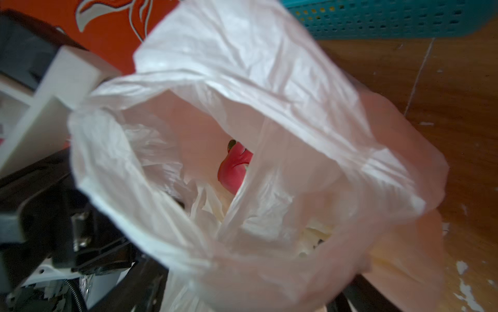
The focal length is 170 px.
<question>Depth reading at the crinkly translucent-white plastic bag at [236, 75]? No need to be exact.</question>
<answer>Depth: 2 inches.</answer>
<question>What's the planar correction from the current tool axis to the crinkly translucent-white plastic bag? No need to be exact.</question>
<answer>It needs 0 inches left and 3 inches up.</answer>
